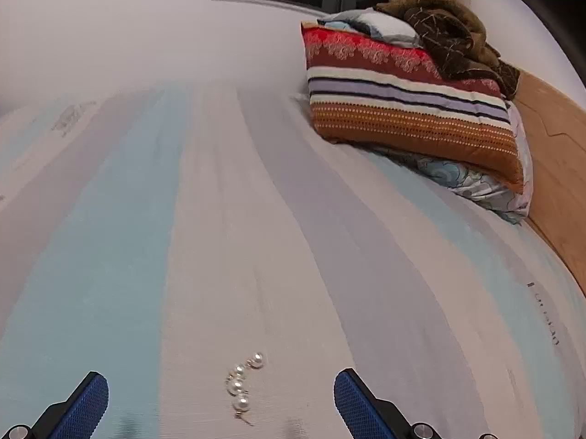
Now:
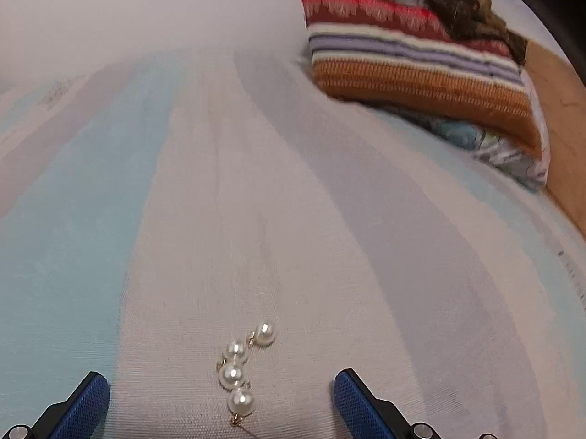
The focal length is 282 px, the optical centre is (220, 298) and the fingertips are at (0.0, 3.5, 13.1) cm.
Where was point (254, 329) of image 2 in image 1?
[250, 356]
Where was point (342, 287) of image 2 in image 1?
[315, 328]
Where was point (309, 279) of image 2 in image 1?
[290, 321]
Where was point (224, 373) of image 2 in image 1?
[230, 385]
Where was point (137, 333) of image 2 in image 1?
[172, 355]
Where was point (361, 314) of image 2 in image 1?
[328, 348]
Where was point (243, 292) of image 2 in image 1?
[243, 330]
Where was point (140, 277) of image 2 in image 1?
[170, 315]
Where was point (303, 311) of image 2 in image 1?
[284, 345]
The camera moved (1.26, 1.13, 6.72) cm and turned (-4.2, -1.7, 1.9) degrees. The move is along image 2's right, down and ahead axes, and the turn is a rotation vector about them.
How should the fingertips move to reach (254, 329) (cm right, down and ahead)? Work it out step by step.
Match in image 1: (250, 356)
Lens distortion: small
With the camera's turn undone = (250, 356) rotated by (4.2, 1.7, -1.9) degrees = (260, 334)
Disparity in x = 260 − 254 = 6 px, too small to triangulate
Depth ≈ 13.9 cm
Right of the camera = (x − centre x) × depth ÷ focal length = (254 − 220) × 13.9 ÷ 282 = 1.7 cm
Down from the camera = (y − centre y) × depth ÷ focal length = (329 − 298) × 13.9 ÷ 282 = 1.5 cm
Offset = (right, down, depth) − fingertips = (1.7, 1.5, 13.9) − (0.0, 3.5, 13.1) = (1.7, -2.0, 0.8) cm
Would closing now pinch that exact spot? maybe
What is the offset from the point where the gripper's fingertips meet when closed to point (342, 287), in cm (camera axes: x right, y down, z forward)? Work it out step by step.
Match in image 1: (315, 328)
Lens distortion: too large to triangulate
Depth ≈ 15.7 cm
Right of the camera ≈ 7.3 cm
Down from the camera ≈ -0.6 cm
Offset = (right, down, depth) − fingertips = (7.3, -0.6, 15.7) − (0.0, 3.5, 13.1) = (7.3, -4.1, 2.6) cm
Would closing now pinch that exact spot? no
